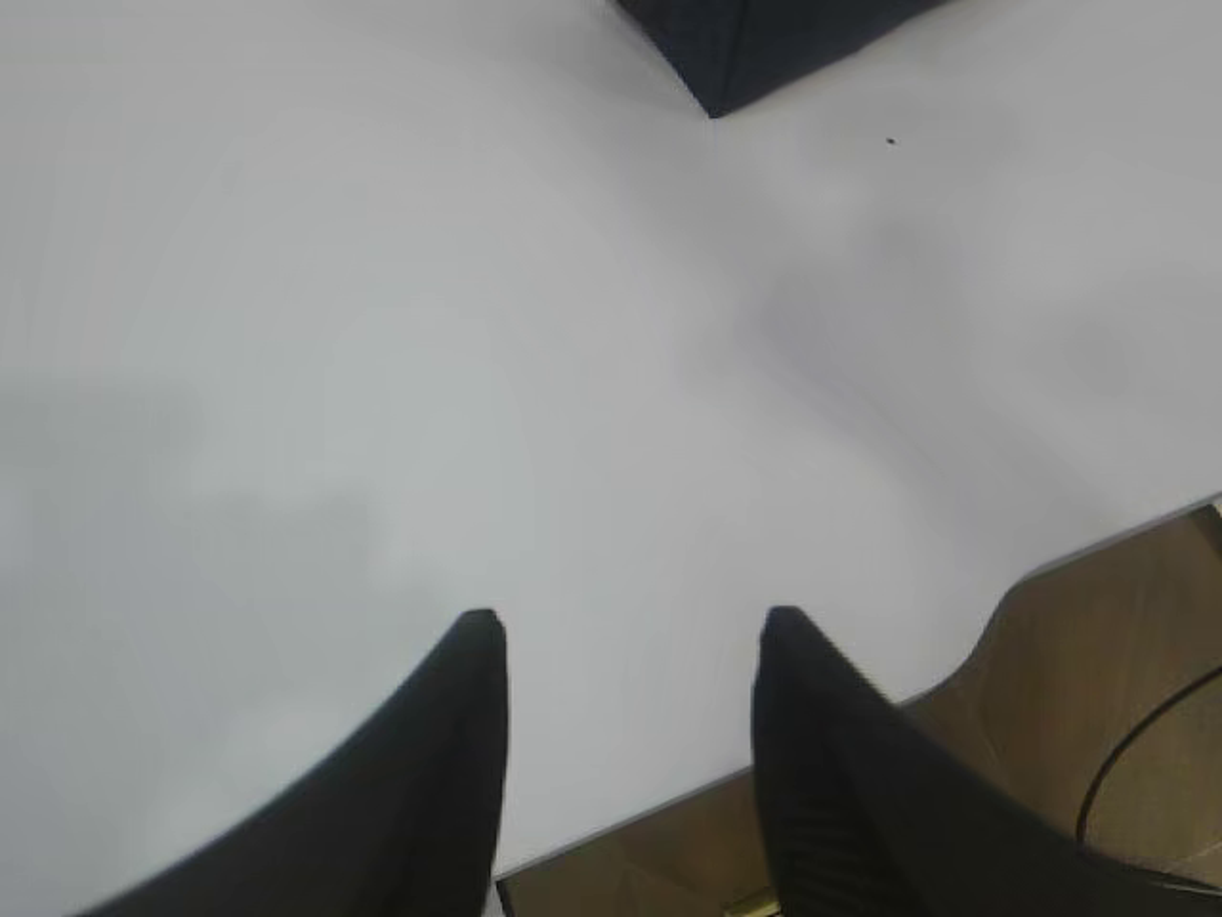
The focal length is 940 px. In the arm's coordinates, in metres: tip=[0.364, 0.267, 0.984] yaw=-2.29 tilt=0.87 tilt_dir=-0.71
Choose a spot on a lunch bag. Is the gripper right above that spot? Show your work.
Lunch bag: pixel (736, 48)
Spot straight below the gripper: (628, 854)
Gap right in the image ≈ 0.052 m
Gap up in the image ≈ 0.352 m
Image right, in the arm's axes = (cos(yaw), sin(yaw)) = (cos(-2.29), sin(-2.29)) = (-0.659, -0.752)
Image up, in the arm's axes = (-sin(yaw), cos(yaw)) = (0.752, -0.659)
Move = gap right · image right + gap up · image up = 0.052 · (-0.659, -0.752) + 0.352 · (0.752, -0.659) = (0.230, -0.271) m
New position = tip + move = (0.364, 0.267) + (0.230, -0.271) = (0.594, -0.004) m
Length of the move = √(0.230² + (-0.271)²) = 0.355 m
Lined up (within 0.02 m)? 0.355 ≥ 0.02, so no
